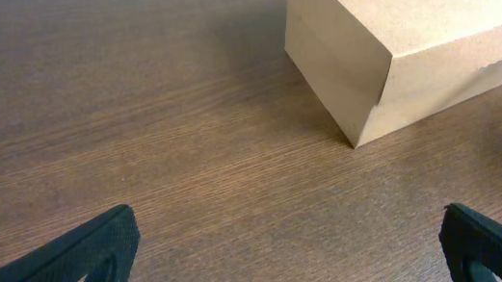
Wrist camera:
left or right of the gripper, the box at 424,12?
For the box, it's right.
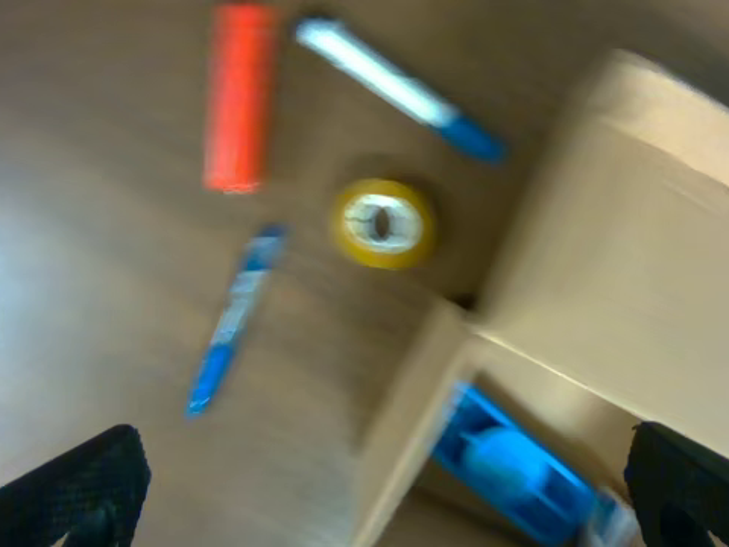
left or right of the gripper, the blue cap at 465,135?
For the blue cap at 465,135, it's right.
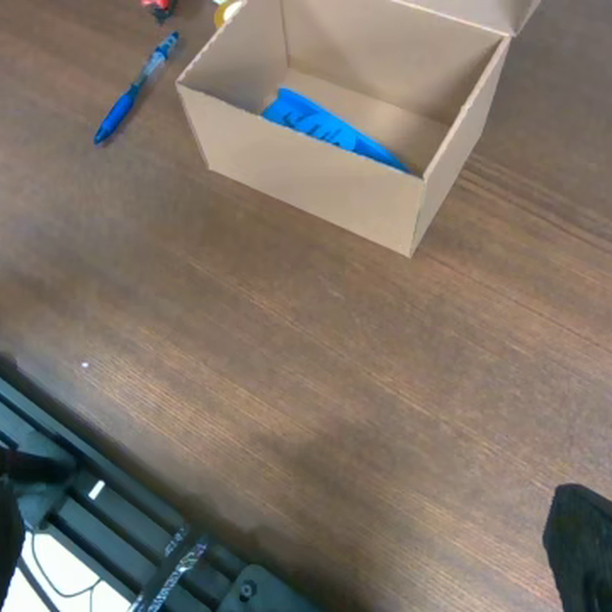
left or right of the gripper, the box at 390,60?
For the box, it's right.
